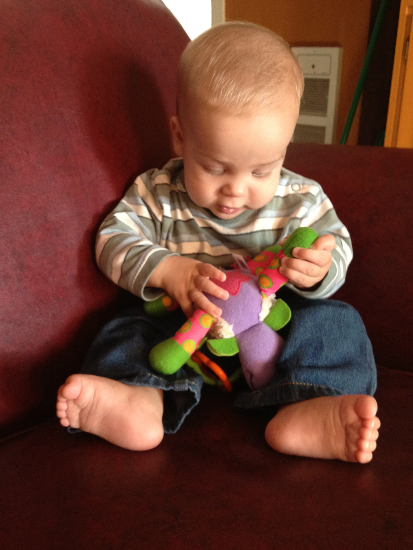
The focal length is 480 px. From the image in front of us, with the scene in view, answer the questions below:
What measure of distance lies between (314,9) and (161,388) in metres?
1.57

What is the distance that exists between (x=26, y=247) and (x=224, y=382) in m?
0.34

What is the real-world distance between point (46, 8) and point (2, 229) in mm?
342

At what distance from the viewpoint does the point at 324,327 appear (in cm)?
69

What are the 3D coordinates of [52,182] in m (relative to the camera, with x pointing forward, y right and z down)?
(0.68, -0.22, -0.13)

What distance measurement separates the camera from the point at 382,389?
0.71 m

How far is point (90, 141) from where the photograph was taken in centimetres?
73

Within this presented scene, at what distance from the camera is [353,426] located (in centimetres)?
55

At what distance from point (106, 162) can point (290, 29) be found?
131 cm

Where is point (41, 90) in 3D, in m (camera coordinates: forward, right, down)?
(0.67, -0.23, -0.26)

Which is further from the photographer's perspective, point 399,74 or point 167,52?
point 399,74

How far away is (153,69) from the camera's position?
846mm

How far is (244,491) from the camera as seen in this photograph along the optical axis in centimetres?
52

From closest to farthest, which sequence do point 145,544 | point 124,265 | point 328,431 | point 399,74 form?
point 145,544 → point 328,431 → point 124,265 → point 399,74

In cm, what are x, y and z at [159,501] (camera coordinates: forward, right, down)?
(51, -5, 24)

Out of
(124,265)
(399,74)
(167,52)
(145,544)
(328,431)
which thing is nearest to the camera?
(145,544)

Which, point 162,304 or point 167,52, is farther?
point 167,52

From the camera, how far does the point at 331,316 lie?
0.70 metres

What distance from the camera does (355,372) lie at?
2.12 ft

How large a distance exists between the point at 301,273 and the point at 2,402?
1.45 feet

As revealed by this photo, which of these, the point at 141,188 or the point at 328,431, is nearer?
the point at 328,431

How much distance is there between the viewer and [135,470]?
1.83 feet

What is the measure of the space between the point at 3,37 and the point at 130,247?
0.33 metres
